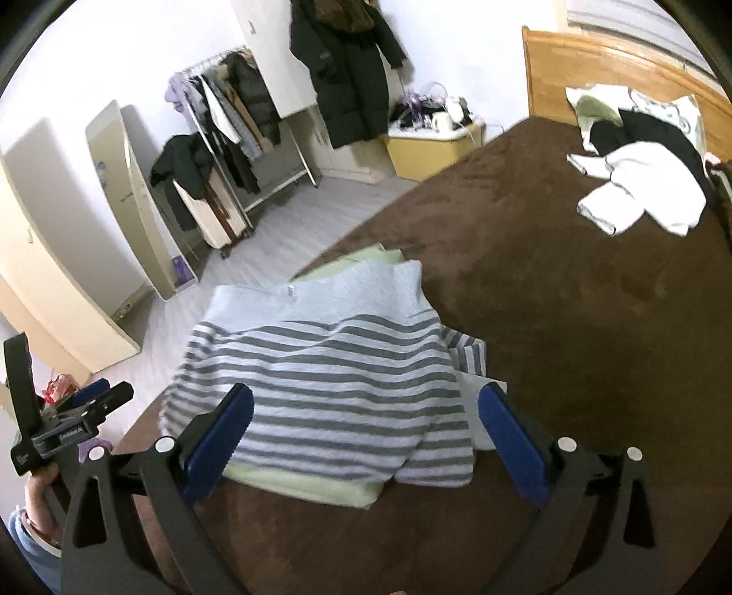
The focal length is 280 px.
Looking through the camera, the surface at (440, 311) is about 0.40 m away.
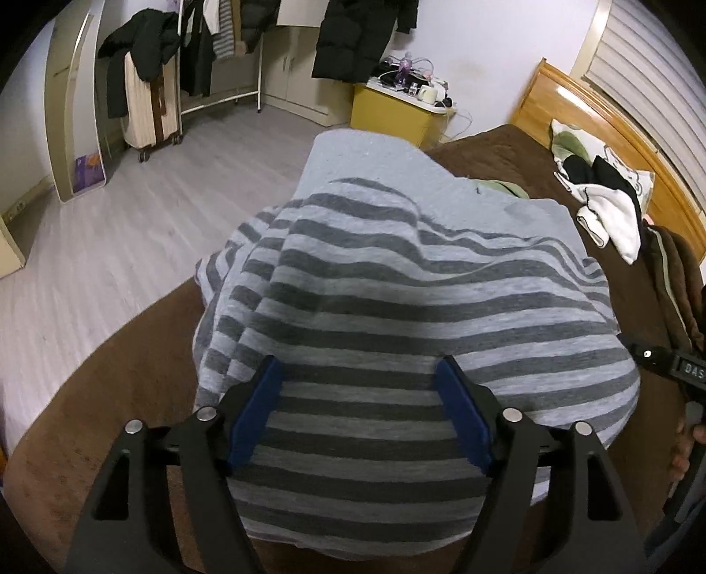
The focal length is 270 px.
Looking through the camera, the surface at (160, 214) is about 0.77 m away.
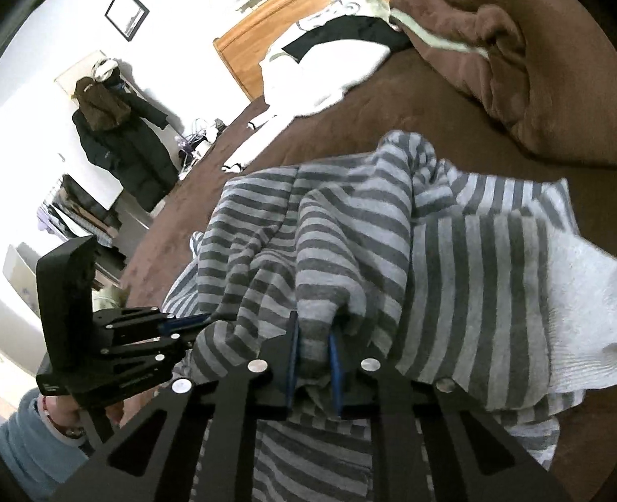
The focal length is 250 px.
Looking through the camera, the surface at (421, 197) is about 0.17 m away.
